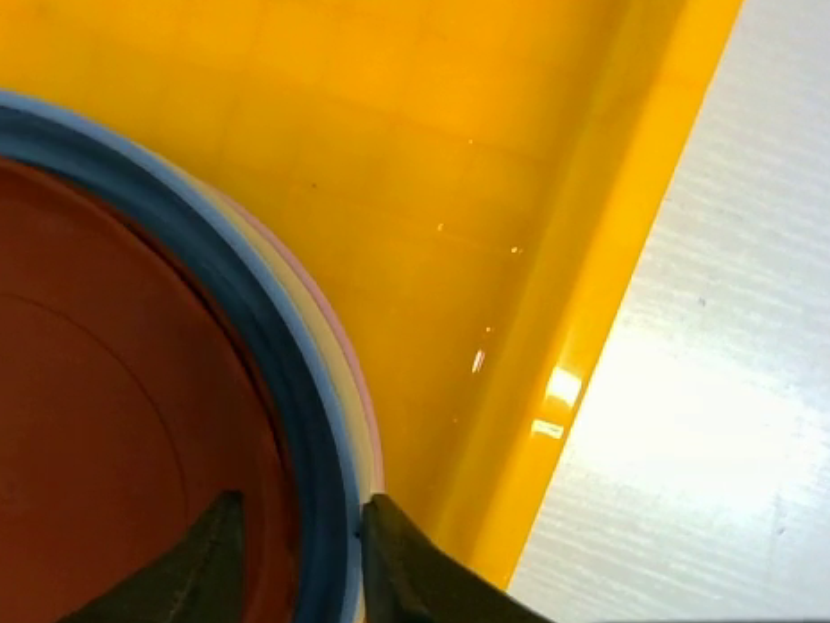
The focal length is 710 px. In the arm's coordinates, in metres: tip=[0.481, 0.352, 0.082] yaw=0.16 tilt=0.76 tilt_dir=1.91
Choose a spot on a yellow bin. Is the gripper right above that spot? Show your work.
Yellow bin: at (455, 135)
Spot straight below the gripper: (304, 503)
Gap right in the picture ≈ 0.034 m
Gap up in the picture ≈ 0.097 m
Picture right, in the arm's axes = (cos(yaw), sin(yaw)) = (cos(0.16), sin(0.16)) = (0.987, 0.159)
Picture up, in the arm's axes = (-sin(yaw), cos(yaw)) = (-0.159, 0.987)
Move = gap right × picture right + gap up × picture up = 0.034 × (0.987, 0.159) + 0.097 × (-0.159, 0.987) = (0.018, 0.101) m
New position = tip + move = (0.481, 0.352) + (0.018, 0.101) = (0.499, 0.453) m
Distance to move = √(0.018² + 0.101²) = 0.103 m
Lined up (within 0.02 m)? 0.103 ≥ 0.02, so no
